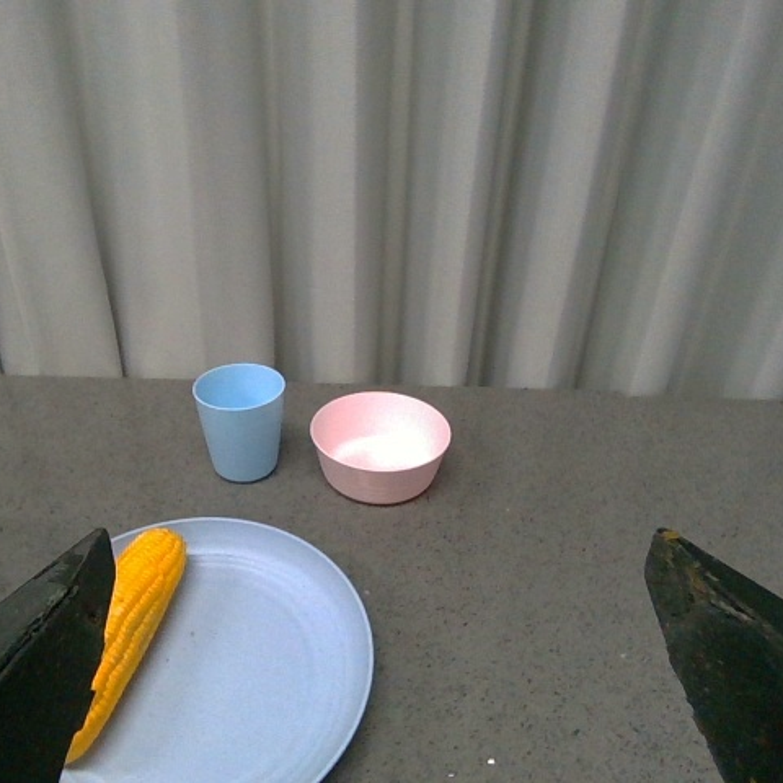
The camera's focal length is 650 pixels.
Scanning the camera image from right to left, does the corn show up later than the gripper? yes
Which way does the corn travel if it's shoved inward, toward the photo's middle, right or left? right
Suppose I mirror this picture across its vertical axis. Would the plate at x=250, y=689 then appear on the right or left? right
